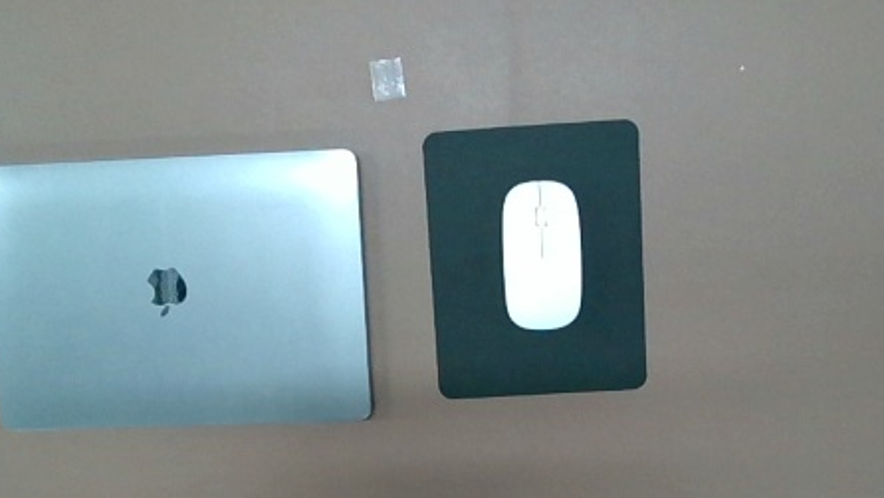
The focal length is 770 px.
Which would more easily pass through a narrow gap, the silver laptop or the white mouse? The white mouse.
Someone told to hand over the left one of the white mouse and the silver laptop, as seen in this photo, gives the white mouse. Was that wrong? Yes.
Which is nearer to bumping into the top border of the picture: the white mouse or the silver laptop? The white mouse.
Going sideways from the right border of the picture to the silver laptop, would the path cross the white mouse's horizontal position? Yes.
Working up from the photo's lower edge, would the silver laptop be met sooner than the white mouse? Yes.
